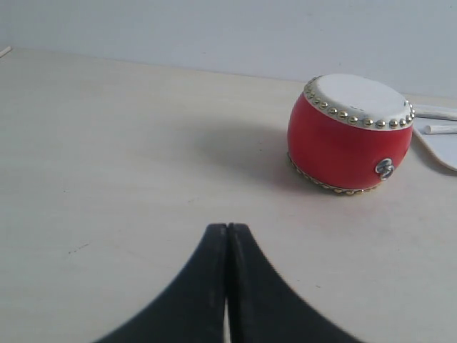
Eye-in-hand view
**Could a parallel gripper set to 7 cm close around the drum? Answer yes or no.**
no

